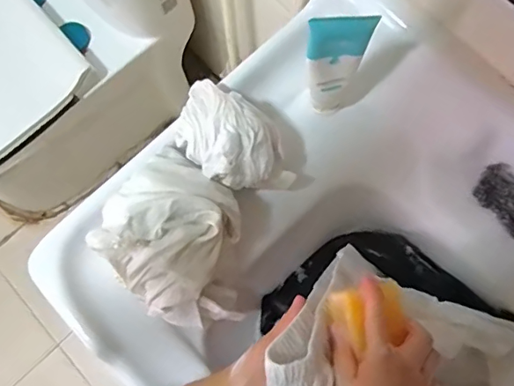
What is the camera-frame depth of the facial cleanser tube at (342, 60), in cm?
48.5
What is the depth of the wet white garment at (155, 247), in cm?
48.0
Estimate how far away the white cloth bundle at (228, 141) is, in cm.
49.8
